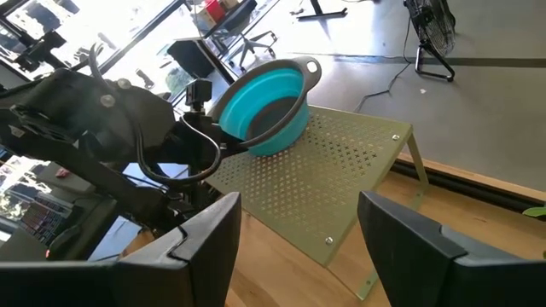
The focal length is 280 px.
The left/right gap between the gripper fingers and the stand seen at (342, 178) measures 7.9 cm to the right.
Along the camera's viewing axis, the stand seen at (342, 178) is 39.0 cm out.
